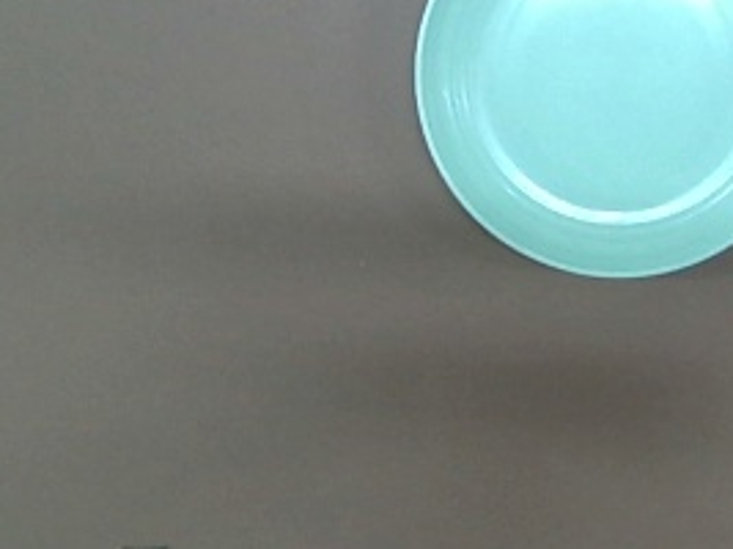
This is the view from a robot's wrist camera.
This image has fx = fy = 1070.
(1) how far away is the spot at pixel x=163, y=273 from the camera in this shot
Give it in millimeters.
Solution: 580 mm
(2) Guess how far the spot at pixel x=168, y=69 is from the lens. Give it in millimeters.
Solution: 555 mm
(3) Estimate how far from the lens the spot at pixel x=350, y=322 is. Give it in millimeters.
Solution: 569 mm
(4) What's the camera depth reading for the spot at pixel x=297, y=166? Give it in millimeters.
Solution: 555 mm
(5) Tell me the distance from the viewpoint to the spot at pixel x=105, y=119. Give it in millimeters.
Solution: 567 mm
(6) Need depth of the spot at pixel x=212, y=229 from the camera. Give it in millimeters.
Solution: 570 mm
